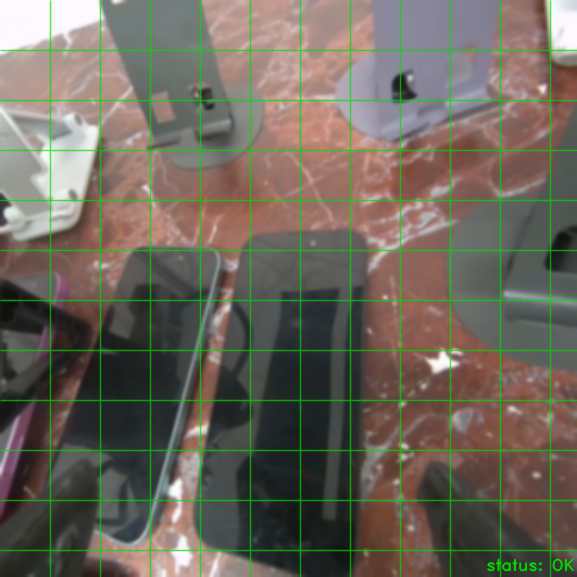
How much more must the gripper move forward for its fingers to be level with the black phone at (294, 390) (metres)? 0.056
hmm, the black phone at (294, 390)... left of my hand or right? right
